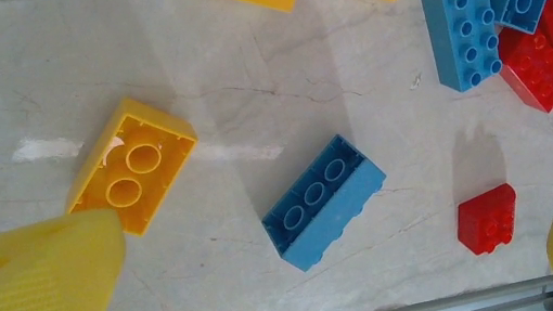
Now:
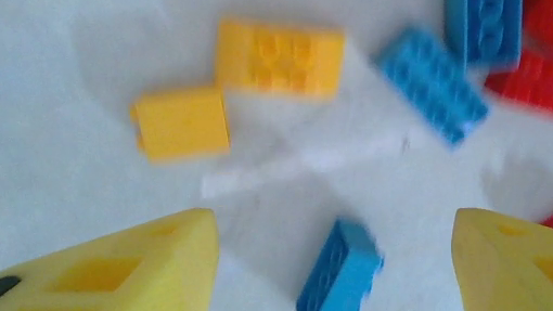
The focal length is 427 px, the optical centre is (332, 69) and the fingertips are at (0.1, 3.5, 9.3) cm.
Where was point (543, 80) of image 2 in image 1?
[539, 57]
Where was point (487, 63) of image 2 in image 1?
[511, 24]
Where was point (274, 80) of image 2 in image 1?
out of view
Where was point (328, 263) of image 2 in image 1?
[320, 178]
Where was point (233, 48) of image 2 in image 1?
out of view
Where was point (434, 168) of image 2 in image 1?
[428, 114]
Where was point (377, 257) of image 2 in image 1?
[380, 179]
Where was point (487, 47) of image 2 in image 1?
[518, 8]
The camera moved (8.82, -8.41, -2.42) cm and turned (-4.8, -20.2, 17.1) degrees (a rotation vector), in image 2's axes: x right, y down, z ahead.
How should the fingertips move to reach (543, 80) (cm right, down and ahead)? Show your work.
Match in image 1: (539, 57)
Lens distortion: small
Without the rotation = (539, 57) rotated by (4.8, 20.2, -17.1) degrees = (753, -94)
Shift in x = 753 - 543 = 210 px
Pixels from centre = 753 - 332 = 421 px
Depth = (focal length * move right - pixels from centre * move ahead) / shift = (427 * 8.82 - 421 * (-2.42)) / 210 = (3766.14 - (-1018.82)) / 210 = 4784.96 / 210 = 22.8 cm
Right of the camera = (x - centre x) * depth / focal length = (543 - 332) * 22.8 / 427 = 11.3 cm
Down from the camera = (y - centre y) * depth / focal length = (80 - 69) * 22.8 / 427 = 0.6 cm
Offset = (right, down, depth) - fingertips = (11.3, 0.6, 22.8) - (0.1, 3.5, 9.3) = (11.2, -2.9, 13.5) cm
Between the fingers? no
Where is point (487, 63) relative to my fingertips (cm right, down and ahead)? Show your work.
Match in image 1: (511, 24)
Lens distortion: small
Without the rotation = (511, 24) rotated by (4.8, 20.2, -17.1) degrees = (697, -120)
Shift in x = 697 - 487 = 210 px
Pixels from centre = 697 - 332 = 365 px
Depth = (focal length * move right - pixels from centre * move ahead) / shift = (427 * 8.82 - 365 * (-2.42)) / 210 = (3766.14 - (-883.3)) / 210 = 4649.44 / 210 = 22.1 cm
Right of the camera = (x - centre x) * depth / focal length = (487 - 332) * 22.1 / 427 = 8.0 cm
Down from the camera = (y - centre y) * depth / focal length = (63 - 69) * 22.1 / 427 = -0.3 cm
Offset = (right, down, depth) - fingertips = (8.0, -0.3, 22.1) - (0.1, 3.5, 9.3) = (7.9, -3.8, 12.8) cm
Between the fingers? no
